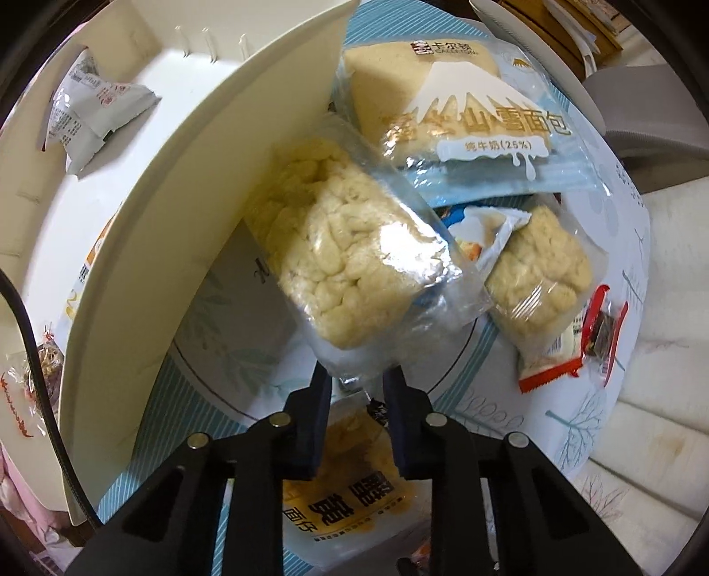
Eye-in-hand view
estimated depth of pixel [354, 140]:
10.4cm
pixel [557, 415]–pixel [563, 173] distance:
17.9cm
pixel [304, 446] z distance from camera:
7.1cm
